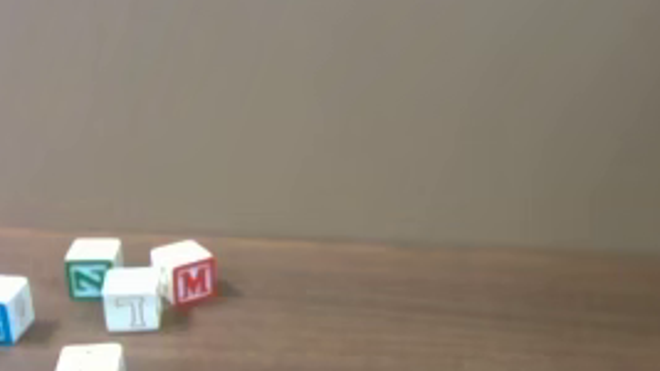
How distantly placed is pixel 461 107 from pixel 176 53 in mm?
210

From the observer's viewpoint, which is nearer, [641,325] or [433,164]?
[641,325]

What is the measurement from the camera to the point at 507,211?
0.628m

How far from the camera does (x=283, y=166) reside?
632mm

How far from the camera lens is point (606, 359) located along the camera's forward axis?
480mm

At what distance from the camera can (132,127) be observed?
633 mm

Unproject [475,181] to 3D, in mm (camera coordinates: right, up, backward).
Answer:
(116, 3, -621)

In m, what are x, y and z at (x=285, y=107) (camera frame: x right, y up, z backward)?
(-0.030, 0.057, -0.617)

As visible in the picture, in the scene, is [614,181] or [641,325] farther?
[614,181]

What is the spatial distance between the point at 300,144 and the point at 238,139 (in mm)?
46

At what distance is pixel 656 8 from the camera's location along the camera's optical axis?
0.563 m

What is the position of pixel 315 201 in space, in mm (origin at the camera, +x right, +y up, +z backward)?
(-9, -13, -640)

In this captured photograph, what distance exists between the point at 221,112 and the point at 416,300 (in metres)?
0.205

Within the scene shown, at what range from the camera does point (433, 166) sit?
0.621 m

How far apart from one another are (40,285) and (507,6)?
1.234 feet

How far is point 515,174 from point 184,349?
283 millimetres

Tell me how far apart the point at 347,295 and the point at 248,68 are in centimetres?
18.3

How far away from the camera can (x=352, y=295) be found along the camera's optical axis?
560 mm

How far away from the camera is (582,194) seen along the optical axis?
2.023ft

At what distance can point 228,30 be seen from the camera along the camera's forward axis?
60.2 centimetres
